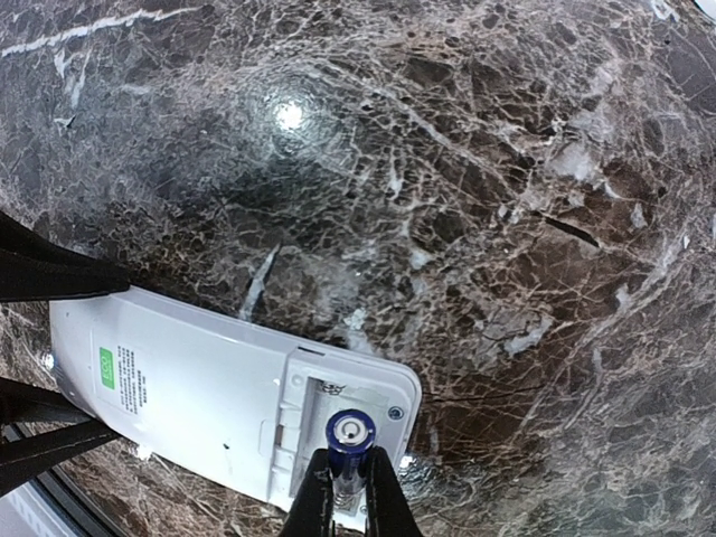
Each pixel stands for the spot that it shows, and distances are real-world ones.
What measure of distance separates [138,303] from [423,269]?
0.281ft

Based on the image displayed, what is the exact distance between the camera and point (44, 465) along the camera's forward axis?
0.308ft

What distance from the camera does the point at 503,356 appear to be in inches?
3.88

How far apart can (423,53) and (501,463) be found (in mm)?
124

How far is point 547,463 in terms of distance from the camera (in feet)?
0.319

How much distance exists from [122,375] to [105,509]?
0.118 meters

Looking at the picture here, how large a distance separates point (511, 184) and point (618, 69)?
51 millimetres

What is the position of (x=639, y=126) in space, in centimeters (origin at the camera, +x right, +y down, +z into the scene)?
(8.4, -4.1, 8.3)

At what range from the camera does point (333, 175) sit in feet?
0.345

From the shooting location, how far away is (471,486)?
104 millimetres

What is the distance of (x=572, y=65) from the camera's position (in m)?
0.086

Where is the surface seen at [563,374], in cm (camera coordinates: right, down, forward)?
(6.1, 3.0, 9.5)

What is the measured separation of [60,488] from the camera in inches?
6.35

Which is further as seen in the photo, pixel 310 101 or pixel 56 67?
pixel 56 67

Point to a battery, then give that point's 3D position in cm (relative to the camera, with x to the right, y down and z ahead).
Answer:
[349, 431], at (0.0, 3.4, 7.6)

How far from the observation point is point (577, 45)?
0.084m

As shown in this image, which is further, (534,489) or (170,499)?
(170,499)
